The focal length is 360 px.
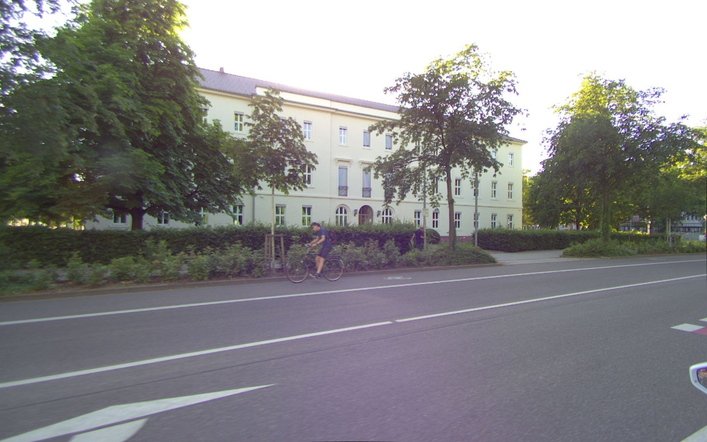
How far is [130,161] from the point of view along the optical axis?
14.5 m

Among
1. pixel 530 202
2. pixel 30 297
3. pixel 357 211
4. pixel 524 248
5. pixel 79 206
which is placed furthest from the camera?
pixel 530 202

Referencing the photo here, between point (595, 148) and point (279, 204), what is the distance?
82.5 ft

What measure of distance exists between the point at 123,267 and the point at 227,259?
9.28ft

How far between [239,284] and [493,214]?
43.6 metres

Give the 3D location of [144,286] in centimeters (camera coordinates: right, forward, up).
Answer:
(-558, 954, -159)

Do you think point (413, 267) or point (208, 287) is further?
point (413, 267)

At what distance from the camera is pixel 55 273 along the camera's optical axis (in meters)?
10.1

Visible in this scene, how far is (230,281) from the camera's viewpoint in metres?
10.7

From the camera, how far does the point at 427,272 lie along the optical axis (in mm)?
13030

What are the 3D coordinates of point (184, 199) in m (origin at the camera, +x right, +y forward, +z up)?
(-9.12, 19.24, 1.26)

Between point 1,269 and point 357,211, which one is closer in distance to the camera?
point 1,269

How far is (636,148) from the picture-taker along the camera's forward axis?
20.3 metres

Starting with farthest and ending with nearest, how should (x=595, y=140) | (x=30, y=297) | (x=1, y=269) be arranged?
1. (x=595, y=140)
2. (x=1, y=269)
3. (x=30, y=297)

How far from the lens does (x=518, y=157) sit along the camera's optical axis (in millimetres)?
49764

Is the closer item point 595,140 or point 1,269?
point 1,269

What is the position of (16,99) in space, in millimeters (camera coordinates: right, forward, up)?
(-7828, 8342, 2752)

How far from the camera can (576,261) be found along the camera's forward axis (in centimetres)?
1688

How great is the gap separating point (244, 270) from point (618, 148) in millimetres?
21377

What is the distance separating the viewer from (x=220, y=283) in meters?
10.2

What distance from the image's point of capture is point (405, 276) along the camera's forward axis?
11655mm

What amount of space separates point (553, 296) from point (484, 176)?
138ft

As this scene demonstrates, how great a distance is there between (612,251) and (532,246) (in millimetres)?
6192
